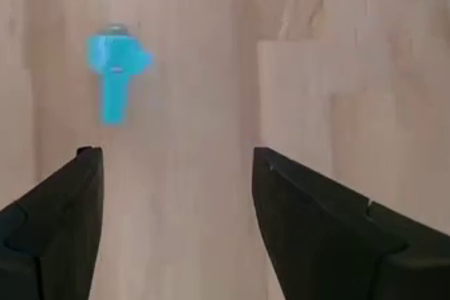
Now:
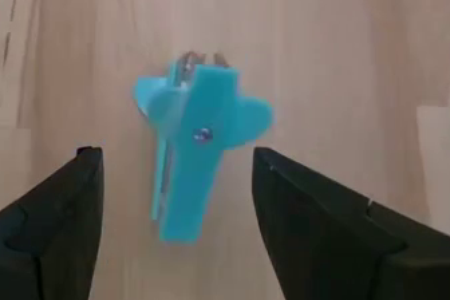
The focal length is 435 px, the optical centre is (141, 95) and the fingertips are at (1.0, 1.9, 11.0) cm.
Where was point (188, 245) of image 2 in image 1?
[118, 125]
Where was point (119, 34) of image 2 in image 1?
[77, 9]
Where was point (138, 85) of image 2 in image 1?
[89, 39]
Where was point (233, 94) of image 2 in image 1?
[129, 52]
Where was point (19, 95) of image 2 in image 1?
[21, 48]
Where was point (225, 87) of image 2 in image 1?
[125, 49]
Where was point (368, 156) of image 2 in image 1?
[225, 74]
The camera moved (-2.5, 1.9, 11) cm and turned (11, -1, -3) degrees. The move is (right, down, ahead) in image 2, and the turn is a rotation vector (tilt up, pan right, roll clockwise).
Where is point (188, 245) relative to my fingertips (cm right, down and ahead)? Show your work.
Same point in image 1: (118, 125)
Lens distortion: small
With the camera's turn undone = (118, 125) rotated by (-11, 1, 3) degrees = (121, 210)
Shift in x = 121 - 188 = -67 px
Pixels from centre = 121 - 141 = -20 px
Depth = (focal length * move right - pixels from centre * move ahead) / shift = (435 * (-2.5) - (-20) * 11) / (-67) = (-1087.5 - (-220)) / (-67) = -867.5 / (-67) = 12.9 cm
Right of the camera = (x - centre x) * depth / focal length = (188 - 141) * 12.9 / 435 = 1.4 cm
Down from the camera = (y - centre y) * depth / focal length = (245 - 95) * 12.9 / 435 = 4.4 cm
From the fingertips = (right, down, depth) - fingertips = (1.4, 4.4, 12.9) - (1.0, 1.9, 11.0) = (0.4, 2.5, 1.9) cm
Between the fingers? no
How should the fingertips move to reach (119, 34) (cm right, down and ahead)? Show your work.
Same point in image 1: (77, 9)
Lens distortion: small
With the camera's turn undone = (77, 9) rotated by (-11, 1, 3) degrees = (88, 91)
Shift in y = 91 - 34 = 57 px
Pixels from centre = 91 - 95 = -4 px
Depth = (focal length * move down - pixels from centre * move ahead) / shift = (435 * 1.9 - (-4) * 11) / 57 = (826.5 - (-44)) / 57 = 870.5 / 57 = 15.3 cm
Right of the camera = (x - centre x) * depth / focal length = (119 - 141) * 15.3 / 435 = -0.8 cm
Down from the camera = (y - centre y) * depth / focal length = (34 - 95) * 15.3 / 435 = -2.1 cm
From the fingertips = (right, down, depth) - fingertips = (-0.8, -2.1, 15.3) - (1.0, 1.9, 11.0) = (-1.8, -4.0, 4.3) cm
Between the fingers? no
